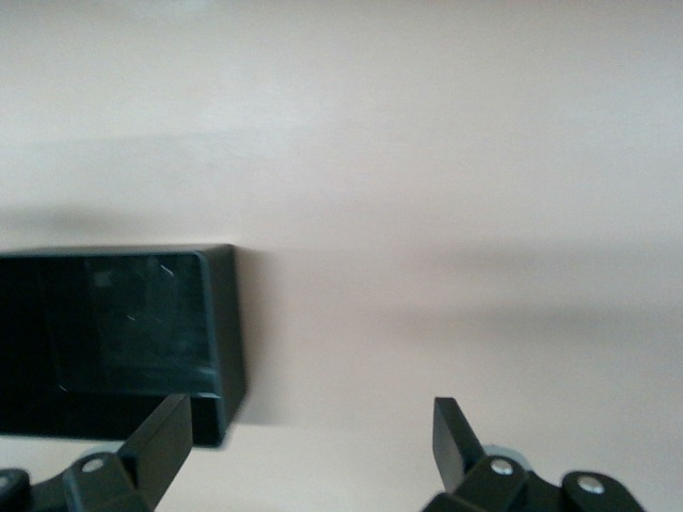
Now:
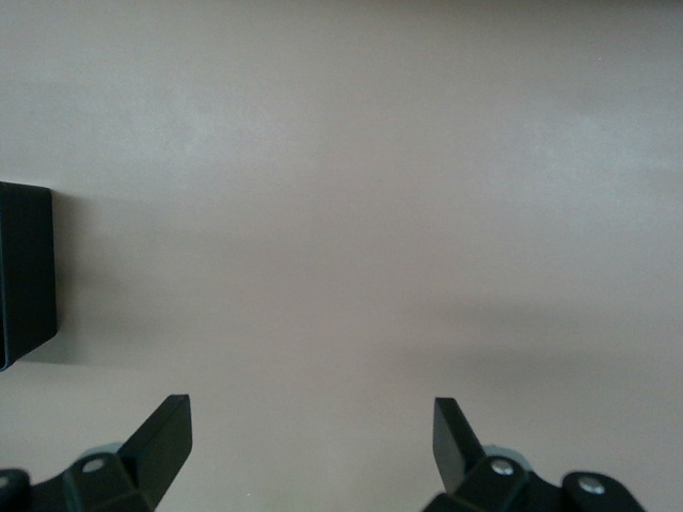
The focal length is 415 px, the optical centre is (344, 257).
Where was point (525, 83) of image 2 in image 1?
out of view
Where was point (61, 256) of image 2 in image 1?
[248, 313]
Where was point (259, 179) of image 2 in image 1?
[464, 209]
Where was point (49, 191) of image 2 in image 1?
[231, 247]
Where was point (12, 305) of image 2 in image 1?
[225, 379]
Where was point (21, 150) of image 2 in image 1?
[200, 207]
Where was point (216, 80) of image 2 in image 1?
[406, 100]
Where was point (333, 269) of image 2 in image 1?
[557, 302]
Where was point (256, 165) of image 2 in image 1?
[460, 193]
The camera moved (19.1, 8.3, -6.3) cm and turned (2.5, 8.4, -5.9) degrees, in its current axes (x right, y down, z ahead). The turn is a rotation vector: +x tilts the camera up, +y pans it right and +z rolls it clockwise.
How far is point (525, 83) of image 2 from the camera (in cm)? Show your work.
Same point in image 1: out of view, so can't triangulate
Depth ≈ 55.2 cm
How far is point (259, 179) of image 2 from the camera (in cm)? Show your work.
Same point in image 1: (464, 209)
Lens distortion: small
Without the rotation = (464, 209) rotated by (-2.5, -8.4, 5.9) degrees = (403, 238)
Disparity in x = 403 - 259 = 144 px
Pixels from centre = 403 - 344 = 59 px
Depth = (focal length · move right - pixels from centre · move ahead) / disparity = (415 · 19.1 - 59 · (-6.3)) / 144 = (7926.5 - (-371.7)) / 144 = 8298.2 / 144 = 57.6 cm
